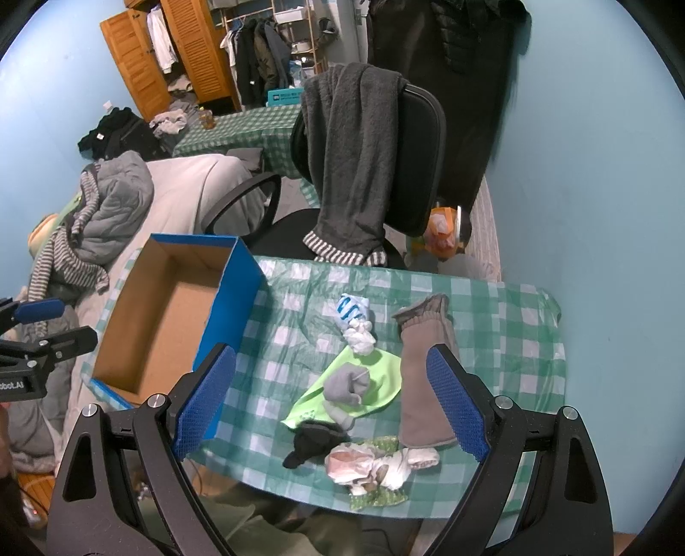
Question: Has the spot at pixel 516,398 got more than 50cm of space between it and the camera?
(A) Yes (B) No
Answer: (B) No

Question: distance from camera to the spot at pixel 219,452?
(A) 32cm (B) 10cm (C) 18cm
Answer: (A) 32cm

Question: distance camera the spot at pixel 513,158
(A) 61cm (B) 40cm
Answer: (A) 61cm

Question: I want to know how far the spot at pixel 554,282 is from the camera.
(A) 39cm (B) 65cm
Answer: (A) 39cm

Question: If you stretched a string from the spot at pixel 290,443 straight to the spot at pixel 425,433, how long would it be?
(A) 9cm (B) 19cm
Answer: (B) 19cm

